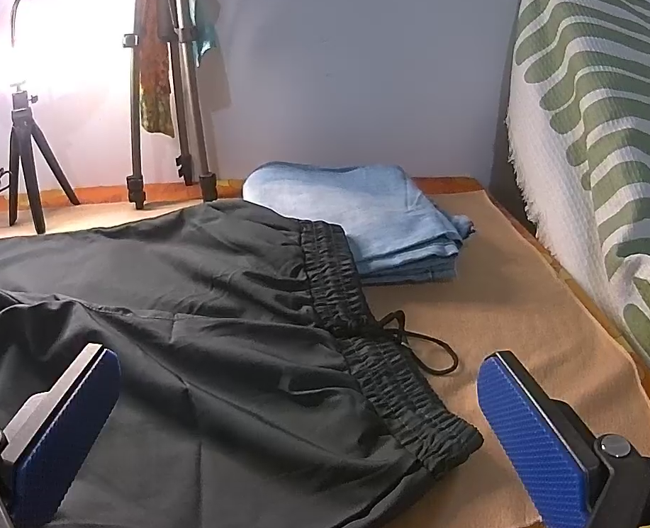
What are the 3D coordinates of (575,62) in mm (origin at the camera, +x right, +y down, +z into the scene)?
(348, -262, 484)

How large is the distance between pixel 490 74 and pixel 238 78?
0.419 m

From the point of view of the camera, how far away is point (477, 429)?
11.43 inches

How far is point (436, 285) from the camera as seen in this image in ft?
1.564

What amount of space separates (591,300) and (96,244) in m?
0.618

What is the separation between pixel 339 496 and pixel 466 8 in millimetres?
682

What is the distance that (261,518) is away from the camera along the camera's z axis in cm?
24.8

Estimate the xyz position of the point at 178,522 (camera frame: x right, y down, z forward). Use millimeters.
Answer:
(-91, 171, 240)

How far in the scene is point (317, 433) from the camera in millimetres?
297

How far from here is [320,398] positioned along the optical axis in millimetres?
318

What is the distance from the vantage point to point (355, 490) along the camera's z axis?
0.857ft

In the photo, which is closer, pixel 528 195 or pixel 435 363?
pixel 435 363

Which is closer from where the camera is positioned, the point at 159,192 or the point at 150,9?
the point at 150,9

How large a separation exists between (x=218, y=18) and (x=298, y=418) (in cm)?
55.3

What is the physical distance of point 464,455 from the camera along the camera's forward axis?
0.280m

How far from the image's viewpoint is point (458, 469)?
0.943 feet

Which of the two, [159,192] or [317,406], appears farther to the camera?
[159,192]
